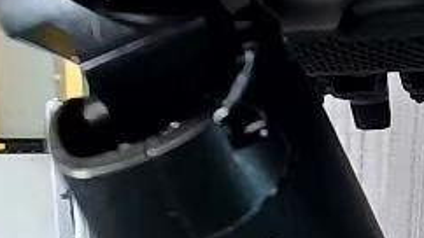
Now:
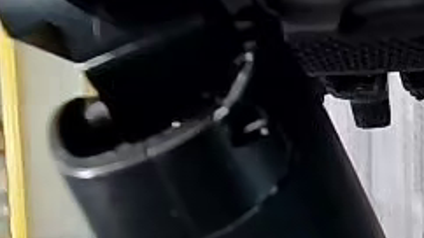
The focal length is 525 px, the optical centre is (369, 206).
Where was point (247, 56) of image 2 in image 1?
on the gripper
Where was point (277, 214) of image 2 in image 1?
on the gripper
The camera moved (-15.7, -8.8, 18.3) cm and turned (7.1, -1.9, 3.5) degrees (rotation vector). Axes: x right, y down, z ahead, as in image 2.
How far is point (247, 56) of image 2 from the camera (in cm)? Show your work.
Same point in image 1: it moves with the camera, so can't triangulate
Depth by eye ≈ 6.3 cm
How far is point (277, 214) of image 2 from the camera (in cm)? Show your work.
Same point in image 1: it moves with the camera, so can't triangulate
Depth by eye ≈ 6.8 cm
